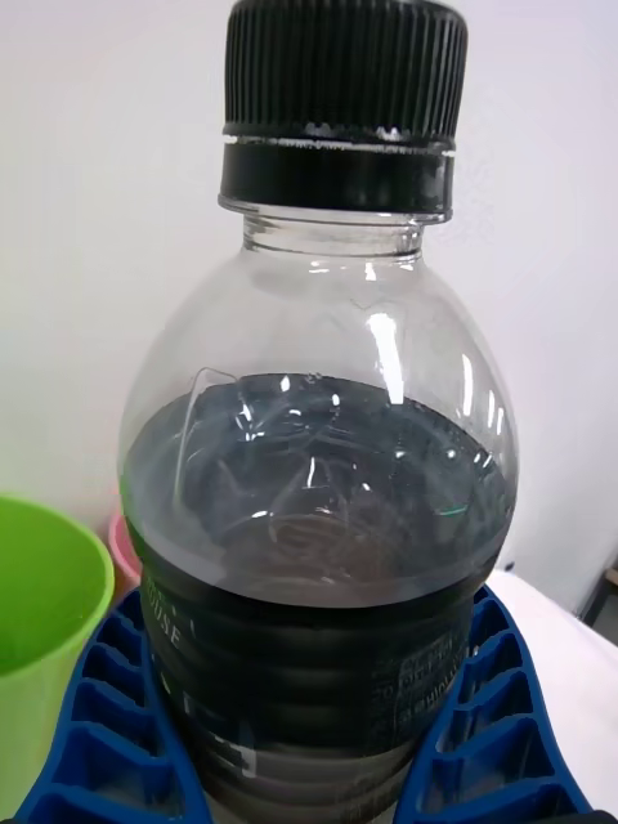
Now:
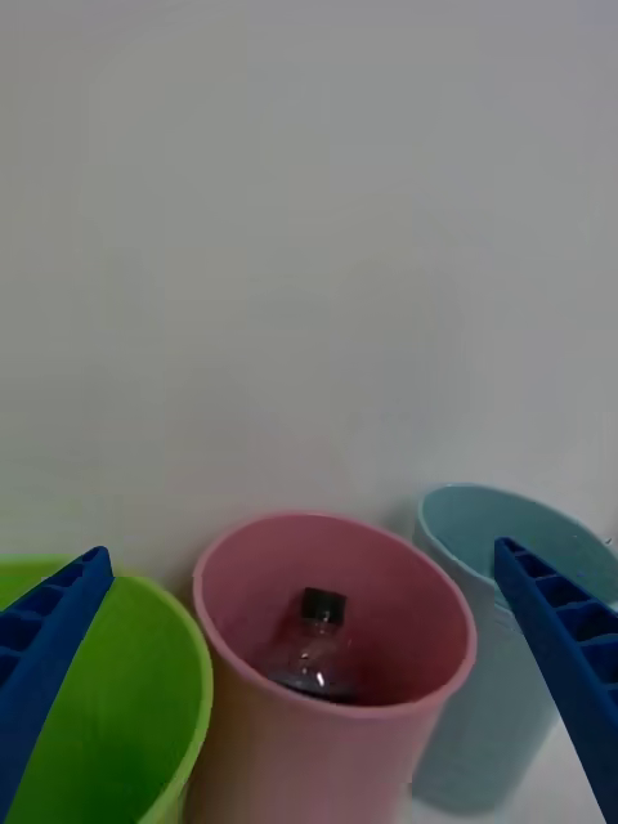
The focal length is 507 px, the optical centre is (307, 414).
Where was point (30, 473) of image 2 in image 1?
out of view
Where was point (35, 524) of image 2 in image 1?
out of view
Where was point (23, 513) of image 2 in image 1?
out of view
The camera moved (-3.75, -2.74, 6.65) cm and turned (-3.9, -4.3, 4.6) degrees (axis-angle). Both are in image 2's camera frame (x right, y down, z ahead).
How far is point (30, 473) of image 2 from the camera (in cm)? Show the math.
Same point in image 1: out of view, so can't triangulate
Depth by eye ≈ 27.6 cm
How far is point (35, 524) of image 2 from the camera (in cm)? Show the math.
Same point in image 1: out of view, so can't triangulate
Depth by eye ≈ 28.8 cm
